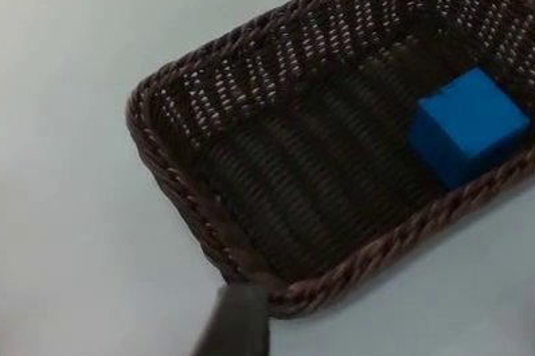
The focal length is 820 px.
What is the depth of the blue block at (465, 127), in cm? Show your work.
Actual size: about 6.9 cm
Opposite edges: (426, 163), (504, 93)
Size in the image = sqrt((504 - 426)^2 + (163 - 93)^2) = 105 px
Distance from the camera = focal length * actual size / size in the image = 820 * 6.9 / 105 = 53.9 cm
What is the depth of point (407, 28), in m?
0.634
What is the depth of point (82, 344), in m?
0.508
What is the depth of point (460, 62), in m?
0.618
